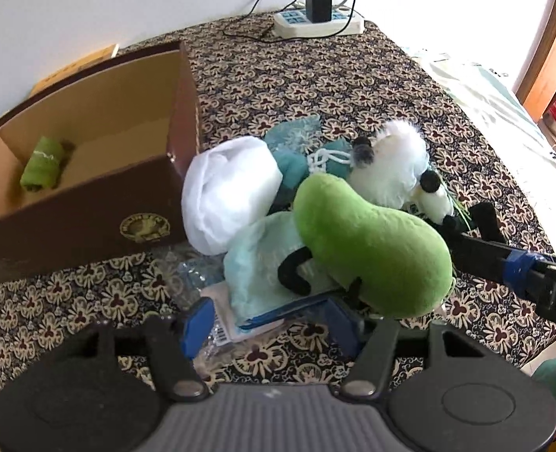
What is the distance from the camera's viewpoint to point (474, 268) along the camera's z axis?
0.118 metres

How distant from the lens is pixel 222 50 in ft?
1.493

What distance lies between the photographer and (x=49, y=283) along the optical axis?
24.6 cm

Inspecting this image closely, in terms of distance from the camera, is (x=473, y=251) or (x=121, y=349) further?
(x=473, y=251)

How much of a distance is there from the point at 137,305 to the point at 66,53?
26.49 inches

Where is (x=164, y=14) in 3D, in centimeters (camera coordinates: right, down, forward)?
(-25.6, -48.5, 50.0)

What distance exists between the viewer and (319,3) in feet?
1.301

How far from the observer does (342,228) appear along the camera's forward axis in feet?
0.611

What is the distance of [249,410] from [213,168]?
0.547ft

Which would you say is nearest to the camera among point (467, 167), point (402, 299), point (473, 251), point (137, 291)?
point (473, 251)

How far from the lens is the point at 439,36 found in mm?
673

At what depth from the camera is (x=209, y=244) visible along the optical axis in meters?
0.194

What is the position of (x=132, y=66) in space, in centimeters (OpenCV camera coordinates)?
(-17.5, -19.4, 28.3)

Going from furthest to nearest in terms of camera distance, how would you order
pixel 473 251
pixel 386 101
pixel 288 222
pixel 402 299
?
1. pixel 386 101
2. pixel 288 222
3. pixel 402 299
4. pixel 473 251

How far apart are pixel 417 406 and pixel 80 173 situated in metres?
0.411

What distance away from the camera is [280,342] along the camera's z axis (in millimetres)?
217

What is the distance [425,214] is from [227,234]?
0.557 feet

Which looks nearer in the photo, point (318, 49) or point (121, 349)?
point (121, 349)

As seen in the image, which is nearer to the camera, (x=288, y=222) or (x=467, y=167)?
(x=288, y=222)

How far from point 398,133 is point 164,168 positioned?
17.9 cm

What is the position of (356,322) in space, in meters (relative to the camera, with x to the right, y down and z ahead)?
(0.030, 0.036, 0.103)

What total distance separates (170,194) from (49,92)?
0.281m

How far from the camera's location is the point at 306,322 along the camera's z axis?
8.84 inches
